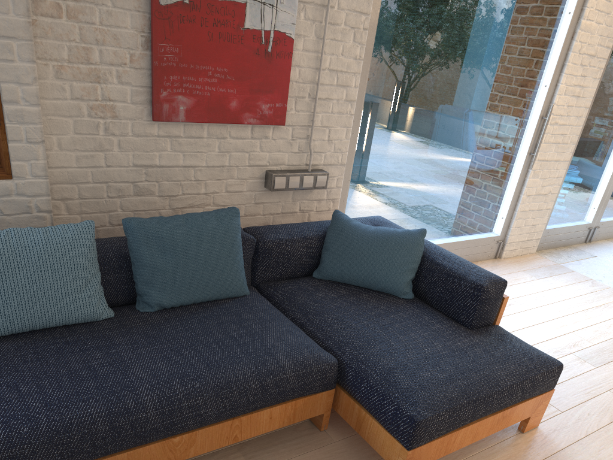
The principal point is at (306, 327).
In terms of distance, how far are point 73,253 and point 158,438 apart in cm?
80

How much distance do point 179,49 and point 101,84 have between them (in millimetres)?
390

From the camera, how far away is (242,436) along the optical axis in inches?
83.0

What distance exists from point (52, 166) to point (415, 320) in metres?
1.84

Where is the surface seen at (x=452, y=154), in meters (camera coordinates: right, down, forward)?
(1.10, -1.30, 3.94)

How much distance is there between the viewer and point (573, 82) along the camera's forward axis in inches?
164

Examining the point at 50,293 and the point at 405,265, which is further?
the point at 405,265

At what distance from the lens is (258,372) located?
205 centimetres

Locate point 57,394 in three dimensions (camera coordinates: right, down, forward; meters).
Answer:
(-0.83, 0.22, 1.74)

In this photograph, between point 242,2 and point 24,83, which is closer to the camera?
point 24,83

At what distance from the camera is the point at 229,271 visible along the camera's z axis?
7.98 ft

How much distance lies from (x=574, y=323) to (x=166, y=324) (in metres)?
3.01

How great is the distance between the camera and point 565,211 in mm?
5234

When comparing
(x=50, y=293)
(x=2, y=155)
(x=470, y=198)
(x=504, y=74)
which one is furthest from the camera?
(x=470, y=198)

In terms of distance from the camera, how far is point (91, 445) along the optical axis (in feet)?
5.57

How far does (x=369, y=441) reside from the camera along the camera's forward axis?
220 centimetres

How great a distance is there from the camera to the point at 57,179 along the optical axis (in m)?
2.41

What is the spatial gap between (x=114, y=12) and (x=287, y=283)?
1429mm

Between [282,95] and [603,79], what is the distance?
11.0ft

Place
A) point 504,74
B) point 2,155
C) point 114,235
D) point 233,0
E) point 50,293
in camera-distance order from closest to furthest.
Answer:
1. point 50,293
2. point 2,155
3. point 233,0
4. point 114,235
5. point 504,74

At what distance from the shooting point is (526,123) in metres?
4.24

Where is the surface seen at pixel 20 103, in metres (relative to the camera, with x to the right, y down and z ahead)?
(-1.12, -0.88, 2.05)

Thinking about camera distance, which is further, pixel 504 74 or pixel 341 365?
pixel 504 74
